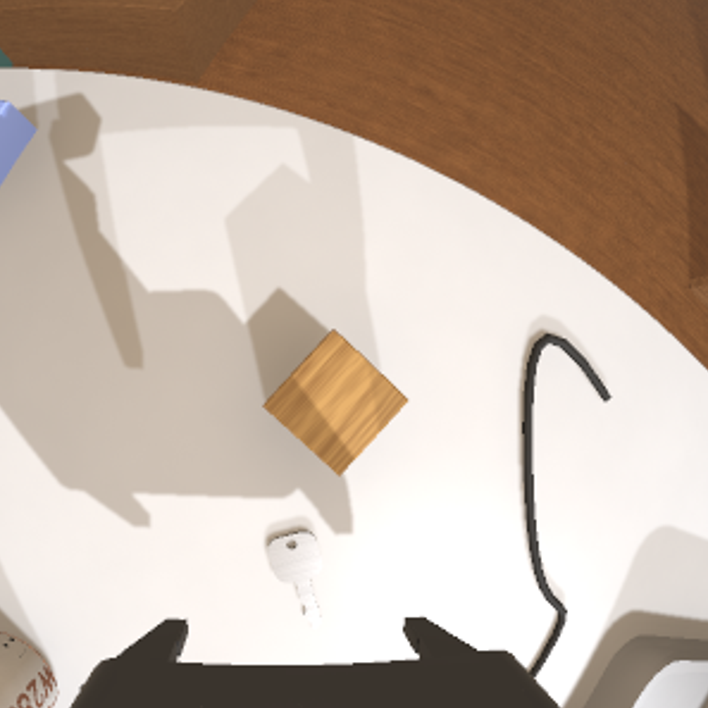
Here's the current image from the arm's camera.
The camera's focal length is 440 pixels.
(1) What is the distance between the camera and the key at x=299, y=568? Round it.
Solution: 0.16 meters
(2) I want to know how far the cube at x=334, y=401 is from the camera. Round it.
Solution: 0.14 meters
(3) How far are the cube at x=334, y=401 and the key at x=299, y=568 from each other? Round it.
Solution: 0.07 meters
